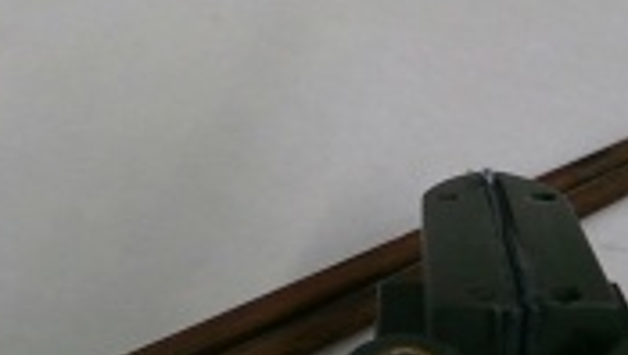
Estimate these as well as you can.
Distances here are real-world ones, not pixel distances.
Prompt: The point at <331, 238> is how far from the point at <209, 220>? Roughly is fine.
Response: 21 millimeters or so.

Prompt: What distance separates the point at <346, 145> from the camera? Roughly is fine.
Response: Around 147 millimeters.

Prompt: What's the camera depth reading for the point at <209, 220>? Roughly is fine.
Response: 138 millimeters, roughly.

